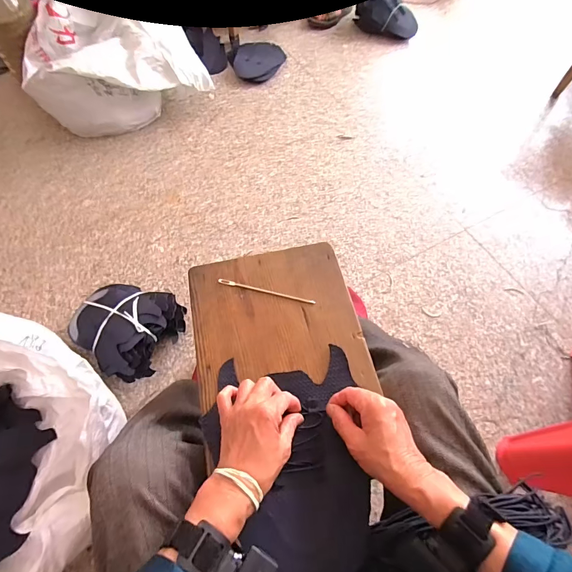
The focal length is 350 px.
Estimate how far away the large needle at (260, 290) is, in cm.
52.6
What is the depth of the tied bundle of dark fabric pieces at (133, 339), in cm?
91.3
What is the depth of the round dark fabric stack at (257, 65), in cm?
150.4
